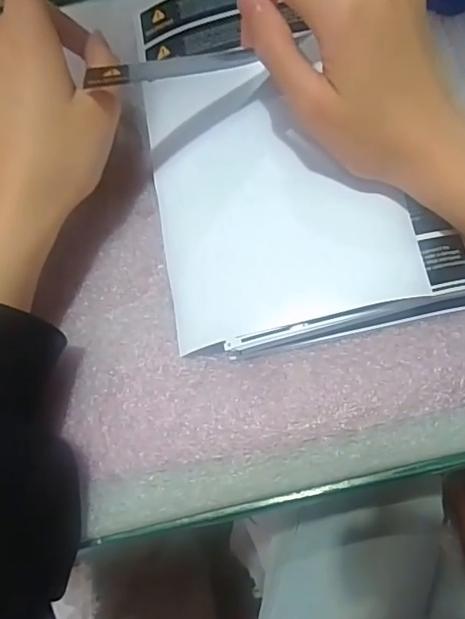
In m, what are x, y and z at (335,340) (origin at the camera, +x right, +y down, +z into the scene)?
(0.053, 0.016, 0.258)

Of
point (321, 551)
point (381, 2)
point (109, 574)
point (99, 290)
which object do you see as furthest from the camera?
point (109, 574)

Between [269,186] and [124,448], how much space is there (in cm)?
15.2

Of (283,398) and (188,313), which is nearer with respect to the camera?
(283,398)

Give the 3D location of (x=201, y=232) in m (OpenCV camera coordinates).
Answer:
(-0.015, -0.039, 0.282)

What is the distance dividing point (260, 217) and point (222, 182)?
0.03 metres

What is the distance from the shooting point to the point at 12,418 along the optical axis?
22.9 centimetres

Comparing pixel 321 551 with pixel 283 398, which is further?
pixel 321 551

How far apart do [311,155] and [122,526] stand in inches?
8.31

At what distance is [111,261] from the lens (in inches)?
11.77

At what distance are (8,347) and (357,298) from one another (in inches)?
6.18

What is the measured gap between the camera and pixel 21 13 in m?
0.26

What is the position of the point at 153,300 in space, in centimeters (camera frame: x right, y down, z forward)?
(-4.1, -0.3, 28.5)

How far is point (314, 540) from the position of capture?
1.174 feet

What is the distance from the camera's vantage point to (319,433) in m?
0.24

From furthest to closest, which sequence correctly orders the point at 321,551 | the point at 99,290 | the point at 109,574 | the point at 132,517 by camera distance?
1. the point at 109,574
2. the point at 321,551
3. the point at 99,290
4. the point at 132,517

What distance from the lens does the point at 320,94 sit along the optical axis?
23.4cm

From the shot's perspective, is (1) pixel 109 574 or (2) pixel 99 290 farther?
(1) pixel 109 574

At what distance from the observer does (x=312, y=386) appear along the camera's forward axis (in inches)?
9.65

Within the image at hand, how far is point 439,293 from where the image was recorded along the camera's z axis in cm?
23.9

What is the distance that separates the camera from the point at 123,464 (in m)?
0.25

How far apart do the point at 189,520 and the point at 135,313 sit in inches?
4.36

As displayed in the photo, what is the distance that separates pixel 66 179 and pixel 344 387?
166 millimetres
